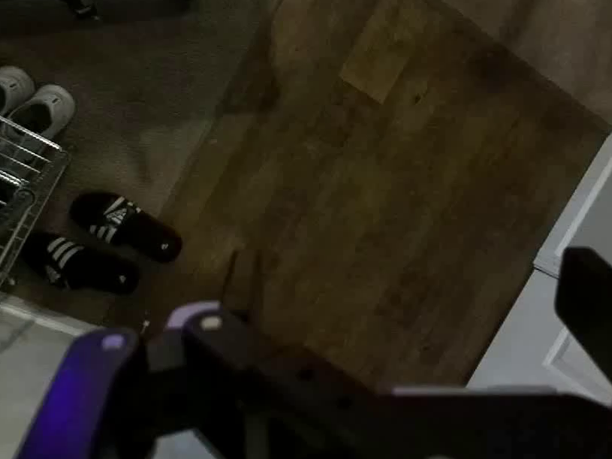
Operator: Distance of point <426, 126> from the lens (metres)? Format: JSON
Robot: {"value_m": 1.52}
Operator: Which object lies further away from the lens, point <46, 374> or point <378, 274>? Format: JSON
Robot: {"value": "point <378, 274>"}
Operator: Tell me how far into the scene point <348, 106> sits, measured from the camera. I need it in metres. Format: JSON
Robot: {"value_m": 1.45}
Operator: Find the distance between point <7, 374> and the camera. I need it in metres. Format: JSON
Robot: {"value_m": 1.07}
